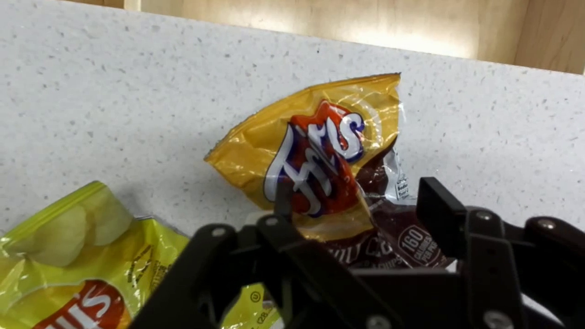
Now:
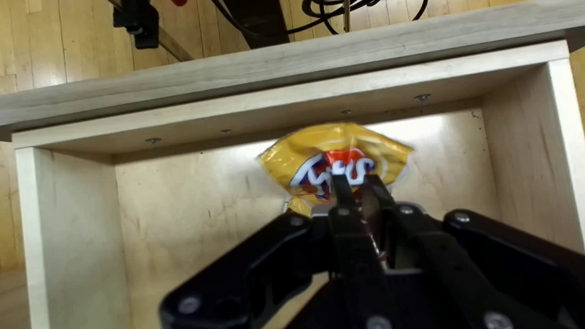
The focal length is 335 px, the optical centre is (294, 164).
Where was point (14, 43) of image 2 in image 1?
out of view
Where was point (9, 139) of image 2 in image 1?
out of view
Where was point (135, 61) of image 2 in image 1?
out of view
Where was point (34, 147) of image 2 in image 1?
out of view
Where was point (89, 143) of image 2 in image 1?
out of view
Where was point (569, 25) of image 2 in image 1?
out of view
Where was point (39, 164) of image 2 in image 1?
out of view
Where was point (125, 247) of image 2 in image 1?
out of view
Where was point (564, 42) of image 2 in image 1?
out of view
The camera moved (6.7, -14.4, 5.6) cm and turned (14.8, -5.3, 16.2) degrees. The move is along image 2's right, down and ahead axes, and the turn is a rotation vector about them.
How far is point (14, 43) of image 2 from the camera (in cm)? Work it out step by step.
In image 1: out of view, so can't triangulate
Estimated depth ≈ 117.2 cm
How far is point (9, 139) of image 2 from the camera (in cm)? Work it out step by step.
In image 1: out of view, so can't triangulate
Estimated depth ≈ 24.0 cm
